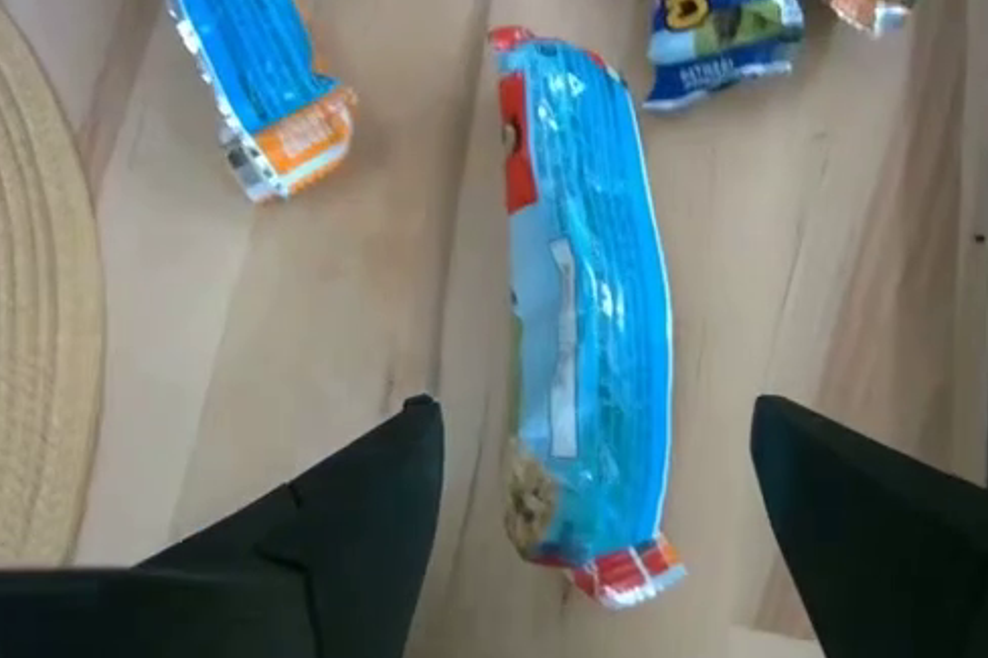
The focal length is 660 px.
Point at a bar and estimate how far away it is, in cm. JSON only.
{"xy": [586, 324], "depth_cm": 13.4}
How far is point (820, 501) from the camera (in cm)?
8.6
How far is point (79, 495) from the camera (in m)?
0.155
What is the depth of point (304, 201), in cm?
17.0
